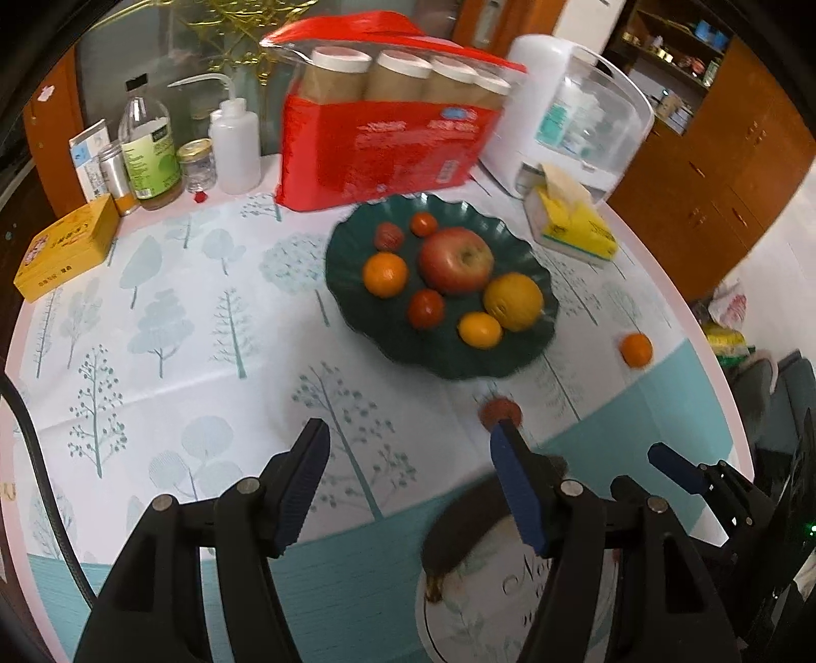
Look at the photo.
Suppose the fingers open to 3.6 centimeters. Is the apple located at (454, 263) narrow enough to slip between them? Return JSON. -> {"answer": false}
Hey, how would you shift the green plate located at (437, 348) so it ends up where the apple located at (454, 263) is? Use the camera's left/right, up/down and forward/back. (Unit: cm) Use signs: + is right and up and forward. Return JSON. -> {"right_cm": 1.4, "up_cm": 7.1, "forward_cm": -1.2}
